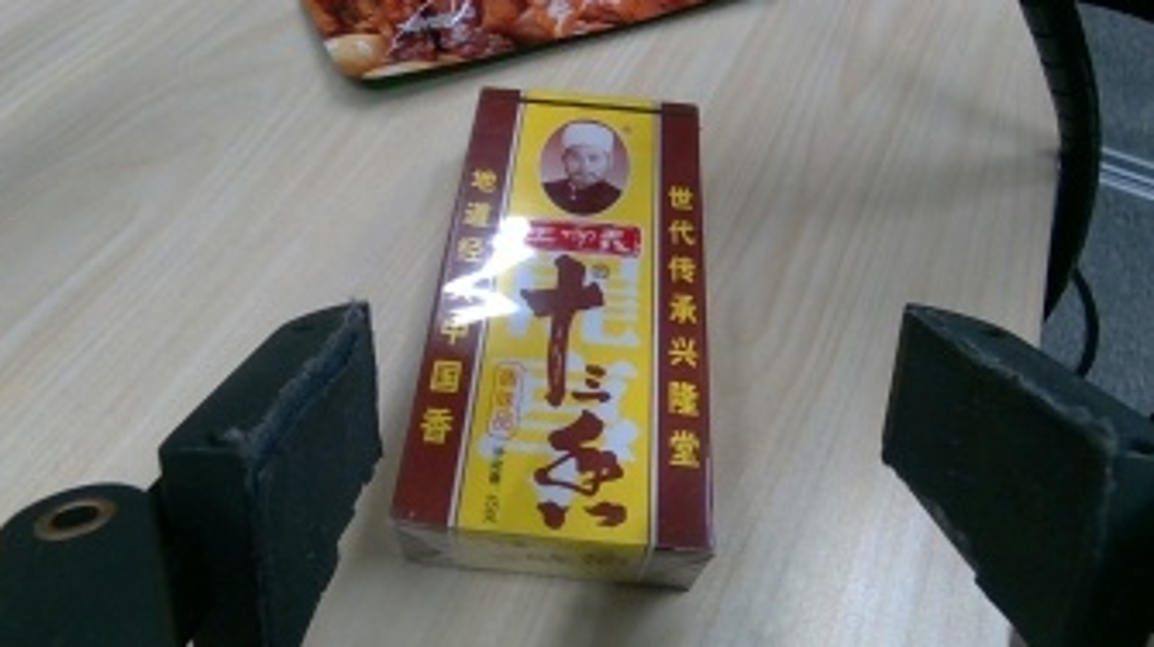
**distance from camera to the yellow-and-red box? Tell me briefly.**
14.0 cm from the camera.

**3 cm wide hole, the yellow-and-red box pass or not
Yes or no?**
No

